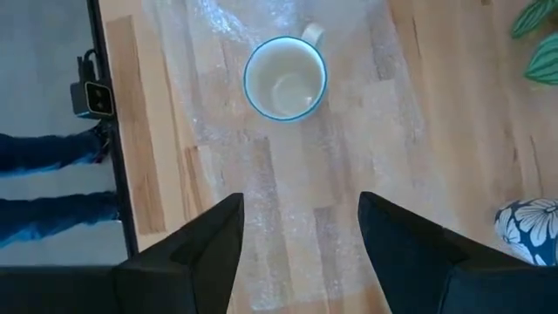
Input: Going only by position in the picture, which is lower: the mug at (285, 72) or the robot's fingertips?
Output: the robot's fingertips
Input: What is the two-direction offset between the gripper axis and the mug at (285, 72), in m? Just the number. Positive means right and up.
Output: (-0.002, 0.029)
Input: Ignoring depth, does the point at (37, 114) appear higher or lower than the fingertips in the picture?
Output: higher
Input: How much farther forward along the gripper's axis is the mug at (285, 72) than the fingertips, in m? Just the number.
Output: 0.312
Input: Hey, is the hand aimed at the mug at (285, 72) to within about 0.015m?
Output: no
